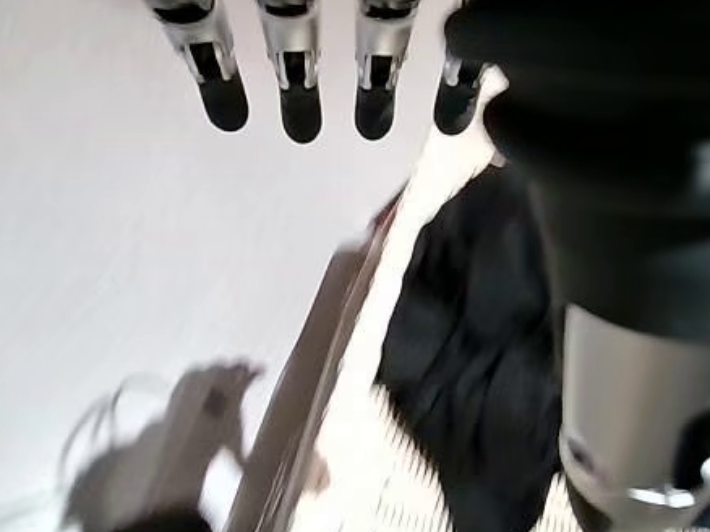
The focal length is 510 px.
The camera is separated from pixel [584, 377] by 86 millimeters.
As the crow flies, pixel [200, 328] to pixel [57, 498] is 267 millimeters.
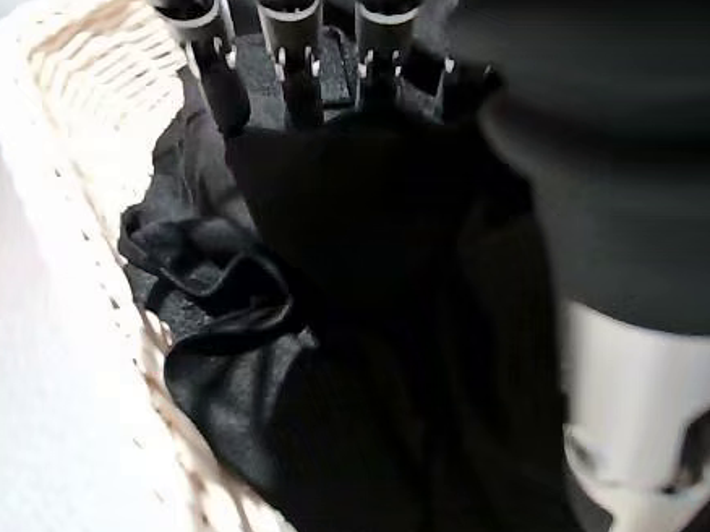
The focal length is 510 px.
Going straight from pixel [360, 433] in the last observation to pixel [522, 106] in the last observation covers 89 millimeters.
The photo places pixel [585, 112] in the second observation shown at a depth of 59 millimeters.
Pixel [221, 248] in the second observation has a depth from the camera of 156 millimeters.
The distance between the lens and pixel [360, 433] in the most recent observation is 126 millimeters.
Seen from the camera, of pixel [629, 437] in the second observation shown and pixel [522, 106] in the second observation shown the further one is pixel [629, 437] in the second observation shown.
